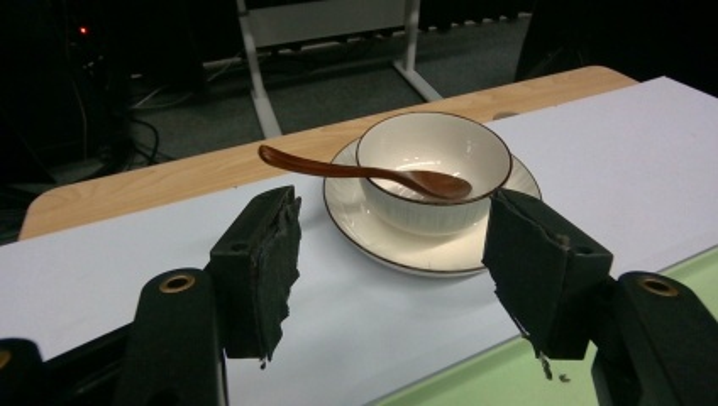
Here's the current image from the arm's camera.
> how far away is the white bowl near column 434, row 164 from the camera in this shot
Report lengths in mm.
Somewhere near 323 mm.
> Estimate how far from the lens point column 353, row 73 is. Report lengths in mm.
That's 1917 mm.
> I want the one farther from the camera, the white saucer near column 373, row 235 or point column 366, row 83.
Farther: point column 366, row 83
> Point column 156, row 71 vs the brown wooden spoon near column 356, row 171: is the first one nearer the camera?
No
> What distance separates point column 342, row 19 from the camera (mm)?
1677 mm, roughly.
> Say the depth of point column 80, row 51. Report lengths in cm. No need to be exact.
Maybe 142 cm.
